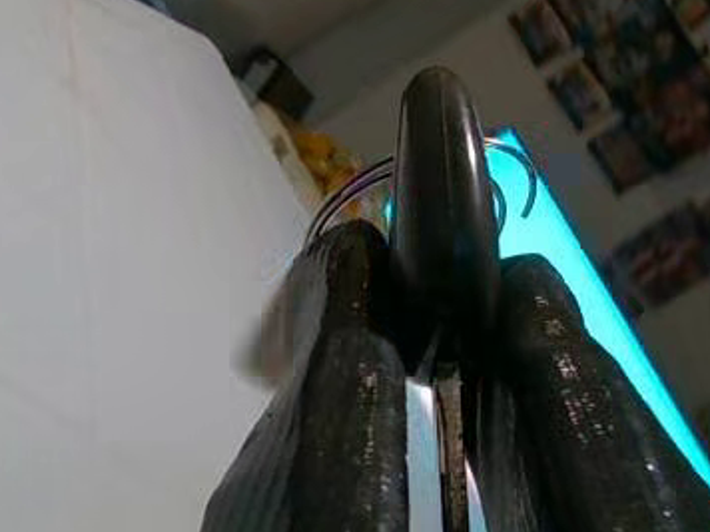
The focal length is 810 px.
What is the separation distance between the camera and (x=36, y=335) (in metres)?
0.28

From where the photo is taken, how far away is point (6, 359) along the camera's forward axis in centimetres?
25.6

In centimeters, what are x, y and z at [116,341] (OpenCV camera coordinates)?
(-9.6, 3.1, 32.4)

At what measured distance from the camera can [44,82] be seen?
0.40m

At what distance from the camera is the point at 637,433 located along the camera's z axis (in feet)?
0.22

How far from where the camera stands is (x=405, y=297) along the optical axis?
0.281 feet

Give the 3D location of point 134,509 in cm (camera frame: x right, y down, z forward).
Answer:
(-7.5, 8.3, 27.3)

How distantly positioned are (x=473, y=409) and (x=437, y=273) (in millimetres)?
16

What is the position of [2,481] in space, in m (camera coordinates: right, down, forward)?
(-0.099, 0.060, 0.225)

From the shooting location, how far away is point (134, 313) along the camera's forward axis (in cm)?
35.1

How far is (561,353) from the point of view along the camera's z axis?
76mm

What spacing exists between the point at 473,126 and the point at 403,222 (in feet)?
0.06

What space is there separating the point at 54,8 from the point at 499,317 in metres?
0.46

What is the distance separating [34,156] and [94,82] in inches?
5.00

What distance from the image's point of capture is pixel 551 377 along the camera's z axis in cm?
7.3

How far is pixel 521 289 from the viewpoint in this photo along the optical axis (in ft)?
0.30
